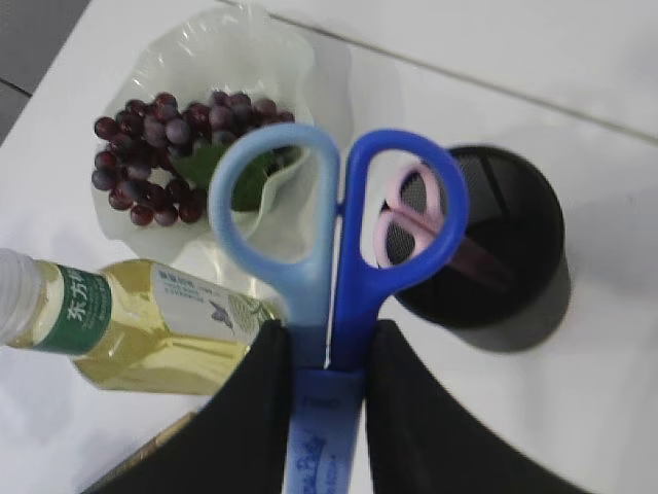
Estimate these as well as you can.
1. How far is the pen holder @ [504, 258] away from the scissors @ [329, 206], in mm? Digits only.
227
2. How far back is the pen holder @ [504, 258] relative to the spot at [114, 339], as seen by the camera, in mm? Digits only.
53
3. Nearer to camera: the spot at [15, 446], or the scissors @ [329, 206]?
scissors @ [329, 206]
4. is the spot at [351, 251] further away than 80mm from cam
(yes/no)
yes
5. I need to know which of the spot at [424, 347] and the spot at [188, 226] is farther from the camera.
spot at [188, 226]
